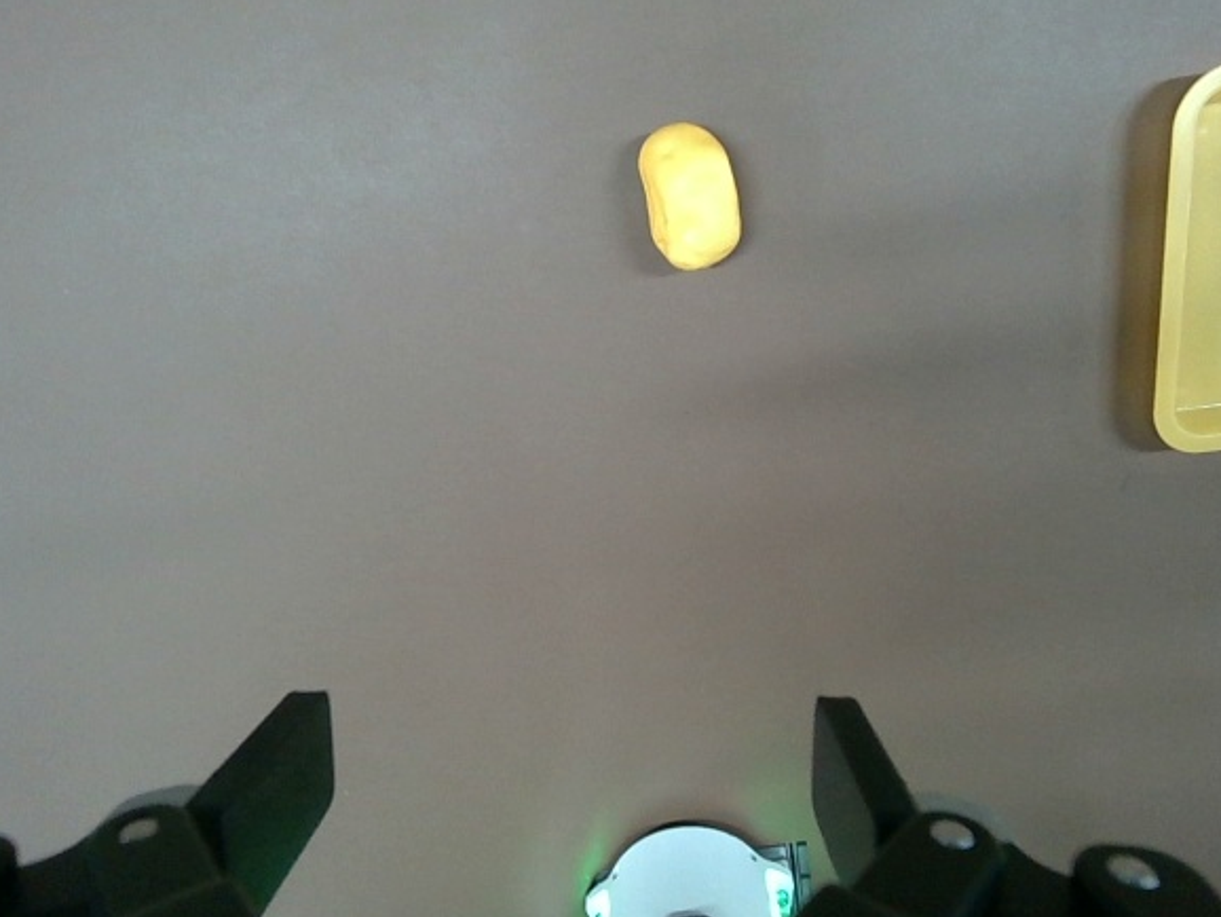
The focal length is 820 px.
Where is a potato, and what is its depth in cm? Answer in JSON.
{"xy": [691, 195], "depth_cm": 50.1}
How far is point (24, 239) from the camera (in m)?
0.577
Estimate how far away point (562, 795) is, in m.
0.699
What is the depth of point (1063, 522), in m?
0.621
